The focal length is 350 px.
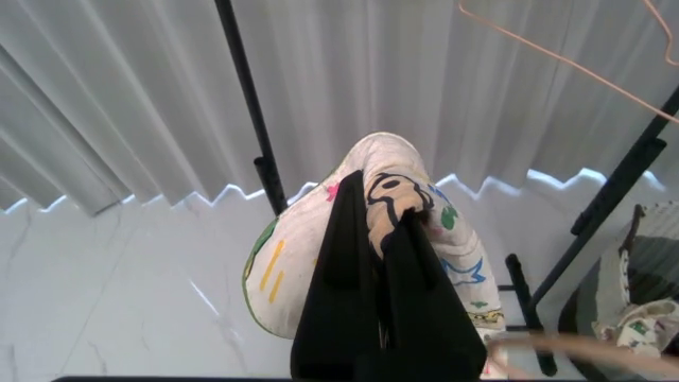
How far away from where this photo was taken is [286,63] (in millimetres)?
1154

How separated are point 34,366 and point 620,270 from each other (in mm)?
1806

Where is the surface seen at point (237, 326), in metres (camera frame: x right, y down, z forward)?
(-0.363, 0.476, 1.228)

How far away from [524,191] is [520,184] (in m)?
0.040

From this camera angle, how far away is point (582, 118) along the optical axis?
124.9cm

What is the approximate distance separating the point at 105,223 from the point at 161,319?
24.23 inches

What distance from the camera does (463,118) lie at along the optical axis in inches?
51.51

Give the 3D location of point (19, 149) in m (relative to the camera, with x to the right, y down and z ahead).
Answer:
(-1.277, -0.179, 1.360)

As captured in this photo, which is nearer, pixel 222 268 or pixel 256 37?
pixel 256 37

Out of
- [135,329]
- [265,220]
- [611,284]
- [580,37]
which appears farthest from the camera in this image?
[265,220]

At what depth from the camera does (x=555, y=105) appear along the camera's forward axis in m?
1.203

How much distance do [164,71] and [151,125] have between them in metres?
0.263

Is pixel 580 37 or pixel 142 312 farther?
pixel 142 312

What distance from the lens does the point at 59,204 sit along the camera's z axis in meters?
1.663

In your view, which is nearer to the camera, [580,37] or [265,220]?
[580,37]

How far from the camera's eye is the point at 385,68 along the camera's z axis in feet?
3.799

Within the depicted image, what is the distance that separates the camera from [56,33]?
1048mm

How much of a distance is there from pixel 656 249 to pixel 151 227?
1846mm

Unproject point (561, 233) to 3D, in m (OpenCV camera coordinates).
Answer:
(0.884, 0.160, 1.355)

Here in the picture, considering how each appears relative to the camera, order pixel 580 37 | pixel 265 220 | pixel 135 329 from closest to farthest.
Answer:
pixel 580 37
pixel 135 329
pixel 265 220

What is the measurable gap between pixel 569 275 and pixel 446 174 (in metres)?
0.600

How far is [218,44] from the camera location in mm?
1105

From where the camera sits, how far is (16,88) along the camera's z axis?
3.934ft
